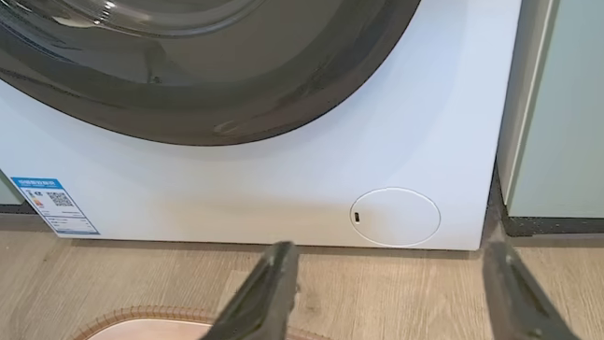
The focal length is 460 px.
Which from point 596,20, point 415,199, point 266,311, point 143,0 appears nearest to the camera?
point 266,311

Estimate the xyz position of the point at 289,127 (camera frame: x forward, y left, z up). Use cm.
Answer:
(43.5, 1.0, 3.9)

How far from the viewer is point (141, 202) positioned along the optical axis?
2.047 feet

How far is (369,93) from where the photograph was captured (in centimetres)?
43.7

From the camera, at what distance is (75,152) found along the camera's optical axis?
0.58 meters

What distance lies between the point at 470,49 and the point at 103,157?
1.393 feet

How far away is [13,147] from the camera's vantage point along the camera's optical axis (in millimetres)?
594

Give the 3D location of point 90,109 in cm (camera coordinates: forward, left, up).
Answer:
(48.2, 20.0, 5.7)

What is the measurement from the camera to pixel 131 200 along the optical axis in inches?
24.59

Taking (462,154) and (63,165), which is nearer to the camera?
(462,154)

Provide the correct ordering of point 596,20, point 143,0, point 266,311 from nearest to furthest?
point 266,311 < point 596,20 < point 143,0

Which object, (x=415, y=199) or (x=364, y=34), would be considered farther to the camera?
(x=415, y=199)

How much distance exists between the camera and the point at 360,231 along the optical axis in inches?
23.15

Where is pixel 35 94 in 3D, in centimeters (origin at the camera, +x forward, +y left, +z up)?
(48.3, 25.0, 7.1)

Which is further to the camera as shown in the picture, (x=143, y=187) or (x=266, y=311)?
(x=143, y=187)

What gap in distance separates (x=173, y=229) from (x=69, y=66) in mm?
264

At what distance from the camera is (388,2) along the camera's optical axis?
337 mm

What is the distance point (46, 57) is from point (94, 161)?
15.3cm

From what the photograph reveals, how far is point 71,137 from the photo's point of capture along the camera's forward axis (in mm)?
561

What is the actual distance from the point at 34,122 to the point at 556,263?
2.137 ft

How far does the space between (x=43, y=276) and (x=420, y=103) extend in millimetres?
588

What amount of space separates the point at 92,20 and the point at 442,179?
37.2 cm

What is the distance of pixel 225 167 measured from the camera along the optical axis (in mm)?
546
